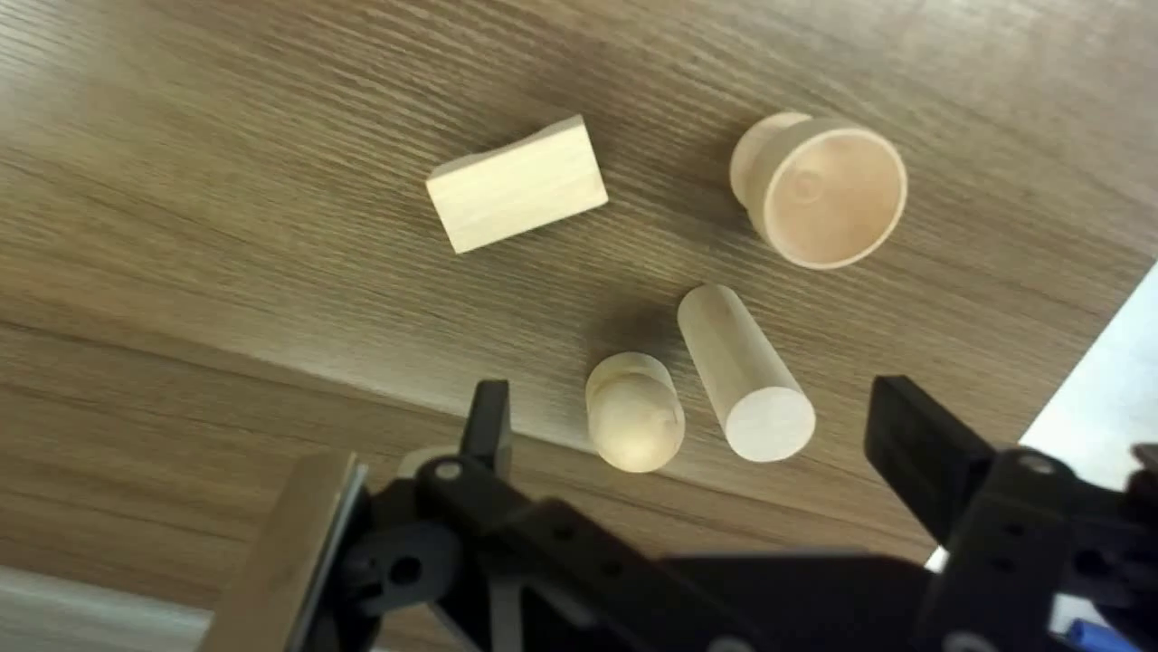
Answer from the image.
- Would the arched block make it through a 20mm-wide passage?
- nope
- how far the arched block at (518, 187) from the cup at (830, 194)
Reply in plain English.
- Just about 113mm.
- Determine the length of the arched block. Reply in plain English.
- About 63mm, I think.
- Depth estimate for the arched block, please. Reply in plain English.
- Roughly 248mm from the viewpoint.
